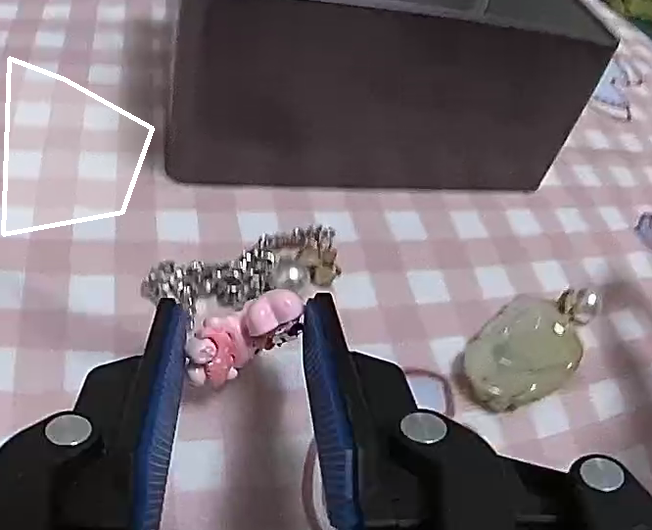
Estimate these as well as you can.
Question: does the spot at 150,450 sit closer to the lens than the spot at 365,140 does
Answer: yep

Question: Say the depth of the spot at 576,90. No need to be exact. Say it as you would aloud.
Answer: nineteen centimetres

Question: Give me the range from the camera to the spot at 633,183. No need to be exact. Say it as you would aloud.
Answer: twenty-five centimetres

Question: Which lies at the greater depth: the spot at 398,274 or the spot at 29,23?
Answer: the spot at 29,23

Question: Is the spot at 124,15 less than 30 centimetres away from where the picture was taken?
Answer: yep

